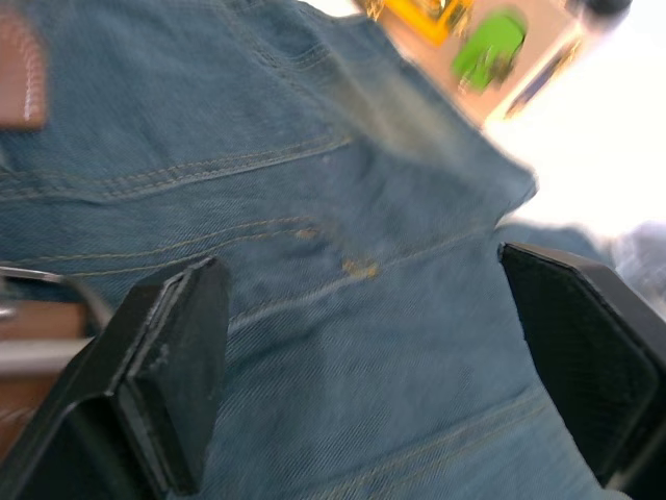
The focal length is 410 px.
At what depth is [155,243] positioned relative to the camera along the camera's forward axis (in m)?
0.164

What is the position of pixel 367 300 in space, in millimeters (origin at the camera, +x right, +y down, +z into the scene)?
(18, 29, 203)

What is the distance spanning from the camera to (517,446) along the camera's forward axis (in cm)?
19.1

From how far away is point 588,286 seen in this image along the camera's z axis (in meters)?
0.070

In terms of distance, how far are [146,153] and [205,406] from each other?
0.466ft

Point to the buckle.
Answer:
[51, 286]

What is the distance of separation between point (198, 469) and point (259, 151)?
6.85 inches

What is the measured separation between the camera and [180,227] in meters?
0.174

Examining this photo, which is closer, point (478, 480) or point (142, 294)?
point (142, 294)

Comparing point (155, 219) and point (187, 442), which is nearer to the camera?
point (187, 442)

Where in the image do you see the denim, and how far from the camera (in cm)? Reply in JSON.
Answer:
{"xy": [354, 239], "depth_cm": 22.2}

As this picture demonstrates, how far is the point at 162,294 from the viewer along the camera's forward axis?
7.1cm

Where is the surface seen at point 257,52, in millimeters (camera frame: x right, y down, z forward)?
(-47, -121, 260)

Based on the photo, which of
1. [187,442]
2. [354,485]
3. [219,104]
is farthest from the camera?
[219,104]

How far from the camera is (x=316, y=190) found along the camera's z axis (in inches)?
8.93

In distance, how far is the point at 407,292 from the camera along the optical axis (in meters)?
0.218

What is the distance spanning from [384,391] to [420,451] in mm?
28

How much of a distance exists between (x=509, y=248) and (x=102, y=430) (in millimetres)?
90

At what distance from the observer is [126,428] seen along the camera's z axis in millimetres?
58
